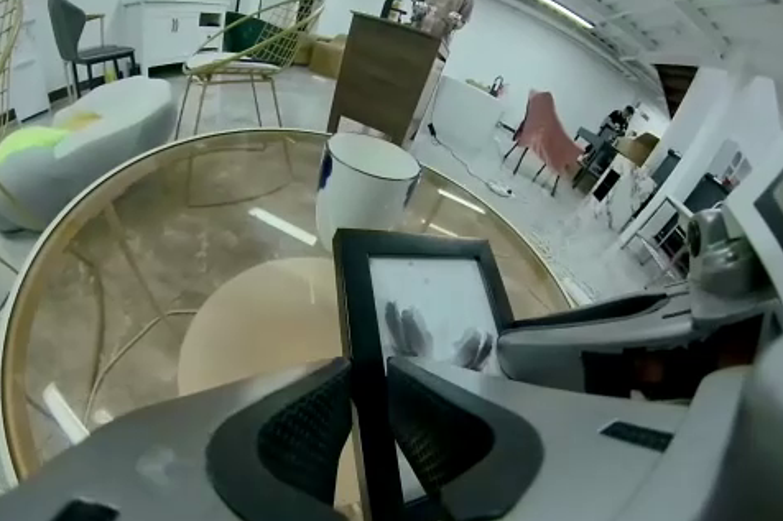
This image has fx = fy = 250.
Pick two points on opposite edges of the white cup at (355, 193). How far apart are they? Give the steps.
True size ≈ 6.3 cm
Edges: (320, 188), (406, 202)
Apparent size = √((406 − 320)² + (202 − 188)²) = 87 px
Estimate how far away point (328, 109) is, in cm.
198.2
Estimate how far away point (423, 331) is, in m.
0.121
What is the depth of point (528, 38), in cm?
345.8
